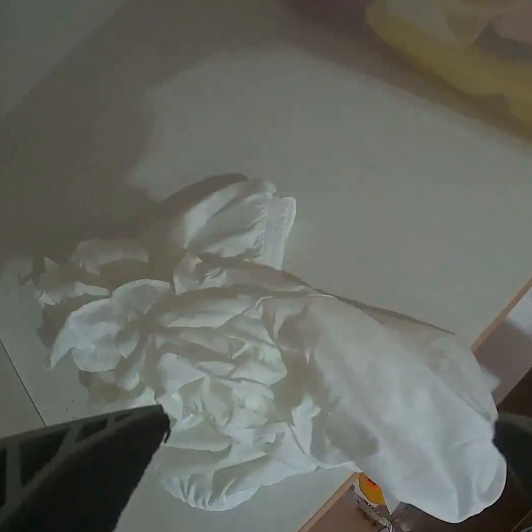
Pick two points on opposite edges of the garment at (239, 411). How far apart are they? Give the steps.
Real size ≈ 15.0 cm
Edge pixels: (171, 493), (336, 296)
Apparent size = √((336 − 171)² + (493 − 296)²) = 257 px
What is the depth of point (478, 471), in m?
0.24
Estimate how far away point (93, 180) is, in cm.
42.3
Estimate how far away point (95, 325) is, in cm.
29.2
